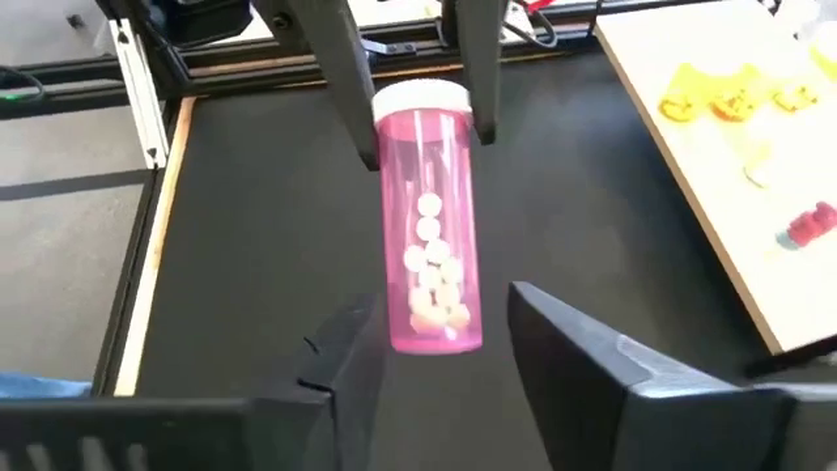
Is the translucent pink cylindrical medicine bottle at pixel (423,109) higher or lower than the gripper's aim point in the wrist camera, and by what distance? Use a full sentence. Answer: In the gripper frame, the vertical correction needed to align with the translucent pink cylindrical medicine bottle is 4.9 centimetres up.
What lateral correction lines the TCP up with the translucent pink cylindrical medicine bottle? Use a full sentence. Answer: Taken left-right from the claw, the translucent pink cylindrical medicine bottle is located 0.9 centimetres left.
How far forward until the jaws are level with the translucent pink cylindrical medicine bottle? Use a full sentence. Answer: The remaining forward travel before the fingers are even with the translucent pink cylindrical medicine bottle is 0.5 centimetres.
